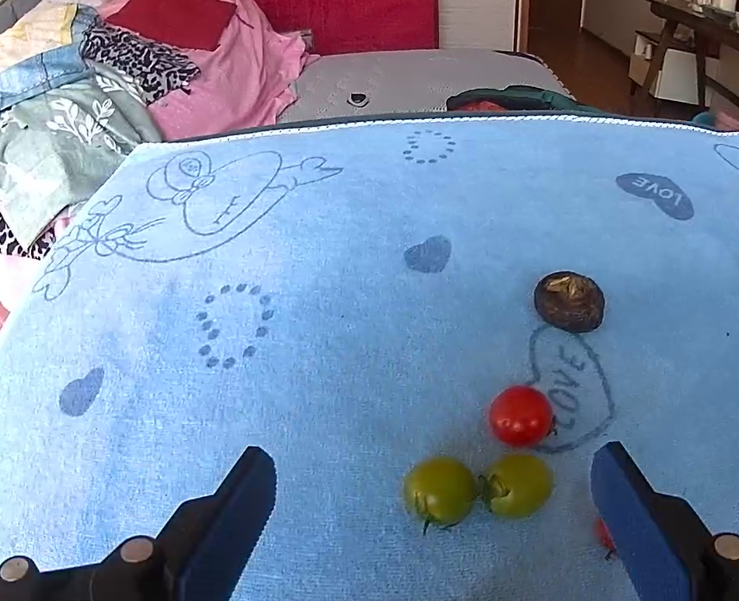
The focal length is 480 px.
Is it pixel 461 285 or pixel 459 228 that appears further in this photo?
pixel 459 228

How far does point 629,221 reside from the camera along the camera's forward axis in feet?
1.06

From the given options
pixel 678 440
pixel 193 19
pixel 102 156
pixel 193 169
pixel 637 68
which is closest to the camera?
pixel 678 440

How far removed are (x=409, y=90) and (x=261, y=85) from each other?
0.51 m

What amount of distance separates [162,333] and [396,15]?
294.0 centimetres

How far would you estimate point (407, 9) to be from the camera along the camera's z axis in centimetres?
257.2

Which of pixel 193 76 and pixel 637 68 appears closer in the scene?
pixel 193 76

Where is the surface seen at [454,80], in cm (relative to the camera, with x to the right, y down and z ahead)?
(29.5, -82.7, 164.0)

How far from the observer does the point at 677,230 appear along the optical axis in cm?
31.0

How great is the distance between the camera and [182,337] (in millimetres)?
277

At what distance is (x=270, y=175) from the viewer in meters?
0.40

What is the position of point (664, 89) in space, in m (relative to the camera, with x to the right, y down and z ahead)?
(1.699, -1.296, 2.244)

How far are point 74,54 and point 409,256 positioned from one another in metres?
1.10

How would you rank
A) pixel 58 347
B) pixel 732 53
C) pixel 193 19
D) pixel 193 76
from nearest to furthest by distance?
pixel 58 347 < pixel 193 76 < pixel 193 19 < pixel 732 53

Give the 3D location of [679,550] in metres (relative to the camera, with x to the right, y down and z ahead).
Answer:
(0.053, 0.044, 0.062)

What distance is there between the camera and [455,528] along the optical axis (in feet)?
0.61

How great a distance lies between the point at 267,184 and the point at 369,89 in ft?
4.58

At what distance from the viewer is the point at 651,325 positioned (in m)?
0.25

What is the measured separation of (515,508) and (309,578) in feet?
0.30

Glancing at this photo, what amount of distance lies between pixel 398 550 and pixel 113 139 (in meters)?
0.94

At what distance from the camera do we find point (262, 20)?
184.4cm

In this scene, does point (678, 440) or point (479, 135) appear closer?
point (678, 440)

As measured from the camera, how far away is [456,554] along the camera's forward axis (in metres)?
0.18
